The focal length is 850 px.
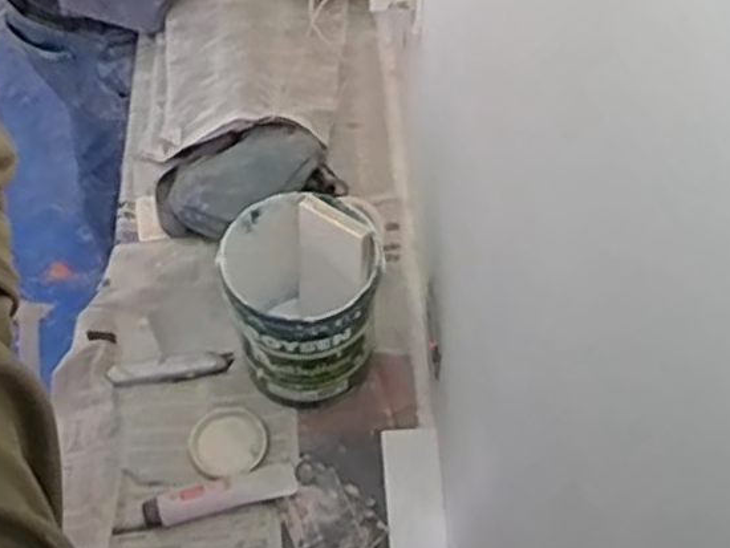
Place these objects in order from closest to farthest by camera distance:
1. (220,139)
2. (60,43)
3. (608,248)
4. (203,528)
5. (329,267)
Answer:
(608,248), (203,528), (329,267), (220,139), (60,43)

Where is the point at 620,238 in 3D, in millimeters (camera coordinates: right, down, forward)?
(204, -28, 675)

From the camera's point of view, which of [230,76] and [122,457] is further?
[230,76]

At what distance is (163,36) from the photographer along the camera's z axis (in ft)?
4.793

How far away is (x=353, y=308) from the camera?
0.922m

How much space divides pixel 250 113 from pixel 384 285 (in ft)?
1.040

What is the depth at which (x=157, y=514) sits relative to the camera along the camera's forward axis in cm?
97.1

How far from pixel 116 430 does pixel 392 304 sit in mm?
413

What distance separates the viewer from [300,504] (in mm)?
1004

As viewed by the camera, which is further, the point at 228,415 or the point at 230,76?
the point at 230,76

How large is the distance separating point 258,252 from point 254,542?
14.95 inches

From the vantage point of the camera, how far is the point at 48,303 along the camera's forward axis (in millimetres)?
2292

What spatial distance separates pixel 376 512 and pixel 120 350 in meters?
0.411

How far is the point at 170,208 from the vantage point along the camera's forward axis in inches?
47.91

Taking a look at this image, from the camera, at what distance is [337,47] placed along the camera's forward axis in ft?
4.735

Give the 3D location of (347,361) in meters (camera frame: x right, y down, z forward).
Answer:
(-0.022, 0.106, 1.017)

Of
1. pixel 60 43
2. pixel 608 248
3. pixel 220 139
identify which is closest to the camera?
pixel 608 248

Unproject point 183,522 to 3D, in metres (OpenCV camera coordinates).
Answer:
(-0.213, 0.292, 0.984)

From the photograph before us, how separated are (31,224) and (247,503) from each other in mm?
1667

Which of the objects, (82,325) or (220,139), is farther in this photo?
(220,139)

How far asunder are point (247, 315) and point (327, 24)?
0.713 metres

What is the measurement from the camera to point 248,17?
140.3 centimetres

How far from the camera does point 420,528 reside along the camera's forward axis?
39.20 inches
